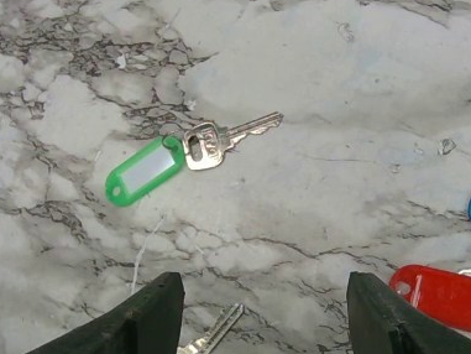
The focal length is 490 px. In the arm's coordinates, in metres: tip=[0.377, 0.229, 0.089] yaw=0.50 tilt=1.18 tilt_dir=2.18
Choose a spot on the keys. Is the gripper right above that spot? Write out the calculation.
Keys: at (451, 298)
Spot straight below the gripper: (310, 307)
Offset right in the picture ≈ 0.060 m
Offset up in the picture ≈ 0.001 m
Picture right, in the arm's axes = (cos(yaw), sin(yaw)) = (cos(0.50), sin(0.50)) = (0.878, 0.479)
Picture up, in the arm's axes = (-sin(yaw), cos(yaw)) = (-0.479, 0.878)
Move = offset right × picture right + offset up × picture up = 0.060 × (0.878, 0.479) + 0.001 × (-0.479, 0.878) = (0.052, 0.030) m
New position = tip + move = (0.377, 0.229) + (0.052, 0.030) = (0.429, 0.259) m
Length of the move = √(0.052² + 0.030²) = 0.060 m
Lined up (within 0.02 m)? 0.060 ≥ 0.02, so no
